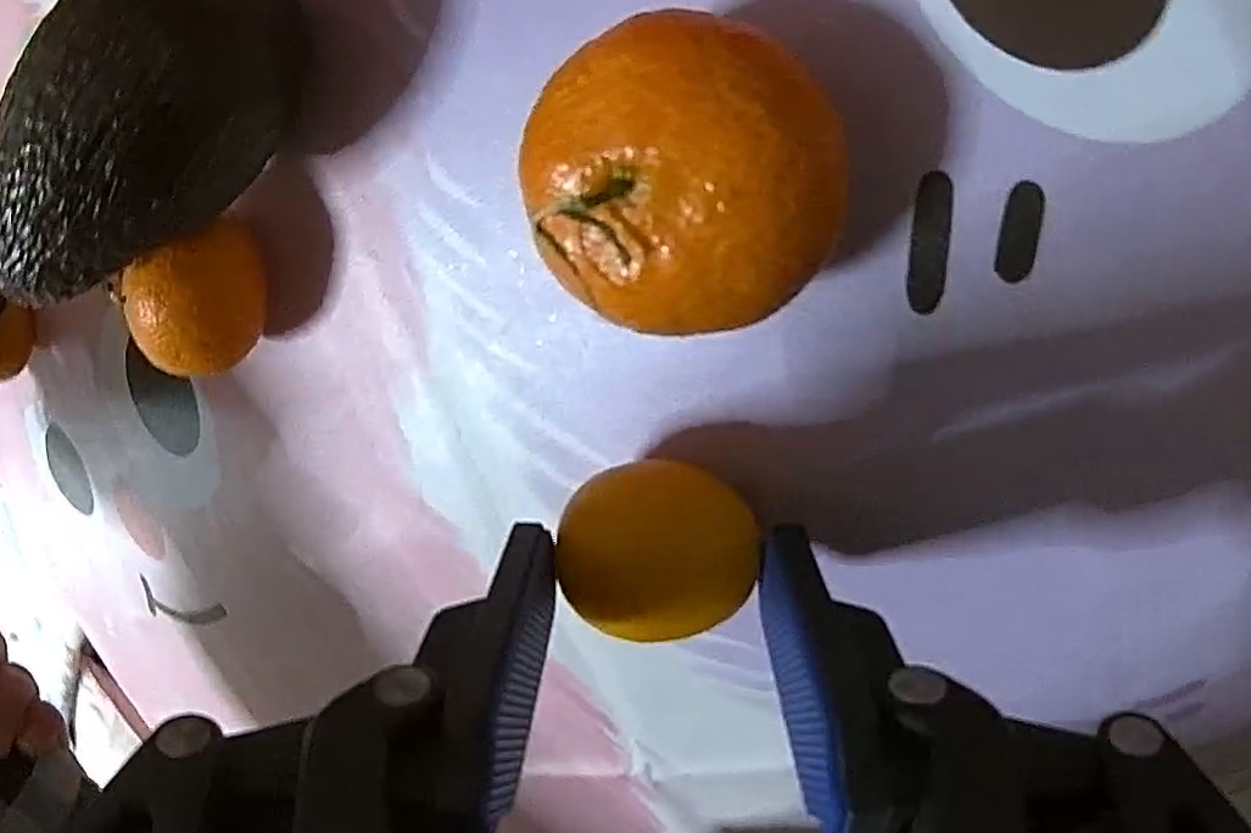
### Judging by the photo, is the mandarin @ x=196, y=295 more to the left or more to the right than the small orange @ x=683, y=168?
left

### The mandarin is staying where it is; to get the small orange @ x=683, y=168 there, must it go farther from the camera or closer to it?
farther

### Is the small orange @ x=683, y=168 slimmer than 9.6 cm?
yes

